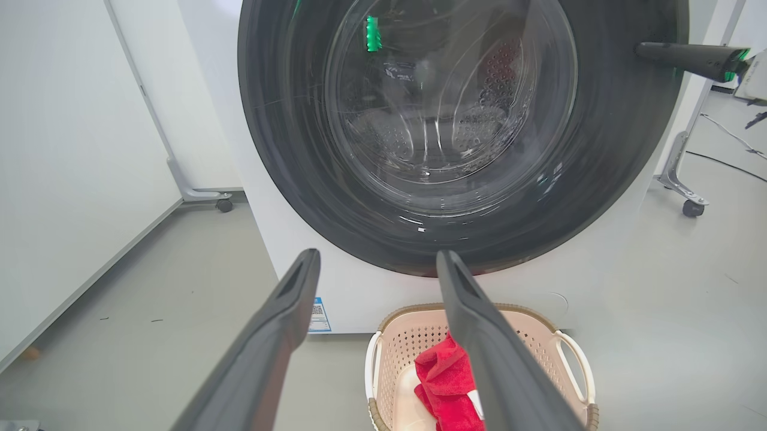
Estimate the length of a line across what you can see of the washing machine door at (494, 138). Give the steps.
Actual size ≈ 45.6 cm
Edges: (252, 138), (659, 138)
Apparent size = 659 − 252 = 407 px
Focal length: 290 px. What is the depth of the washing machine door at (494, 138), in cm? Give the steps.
Distance from the camera = focal length × actual size / apparent size = 290 × 45.6 / 407 = 32.5 cm
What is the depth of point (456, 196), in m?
0.424
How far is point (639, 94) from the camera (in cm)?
28.8
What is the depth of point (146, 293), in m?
0.740
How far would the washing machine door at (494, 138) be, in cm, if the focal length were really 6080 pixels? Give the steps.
Distance from the camera = focal length × actual size / apparent size = 6080 × 45.6 / 407 = 681.2 cm
